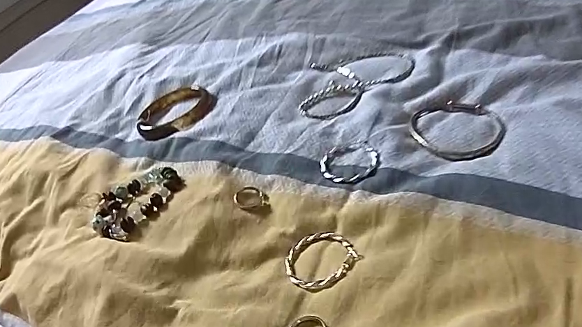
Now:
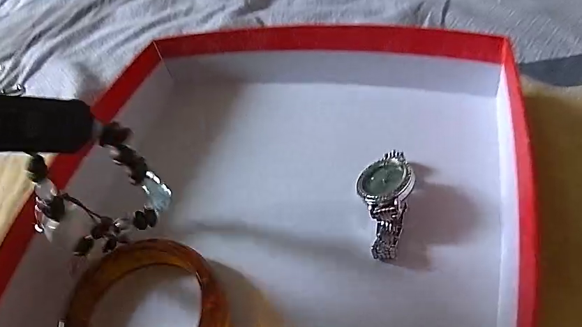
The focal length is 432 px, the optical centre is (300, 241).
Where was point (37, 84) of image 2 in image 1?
[532, 124]
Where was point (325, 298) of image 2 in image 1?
out of view
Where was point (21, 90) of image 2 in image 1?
[497, 119]
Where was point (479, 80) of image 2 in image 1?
out of view
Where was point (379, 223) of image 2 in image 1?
out of view
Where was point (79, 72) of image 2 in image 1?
out of view
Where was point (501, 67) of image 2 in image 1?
out of view
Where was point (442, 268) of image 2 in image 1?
out of view
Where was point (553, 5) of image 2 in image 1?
out of view
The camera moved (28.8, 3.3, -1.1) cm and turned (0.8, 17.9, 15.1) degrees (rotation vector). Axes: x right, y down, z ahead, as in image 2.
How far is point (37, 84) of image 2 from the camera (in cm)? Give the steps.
Same point in image 1: (532, 124)
Lens distortion: too large to triangulate
Depth ≈ 31.9 cm
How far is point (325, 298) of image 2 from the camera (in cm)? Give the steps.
Same point in image 1: out of view, so can't triangulate
Depth ≈ 16.1 cm
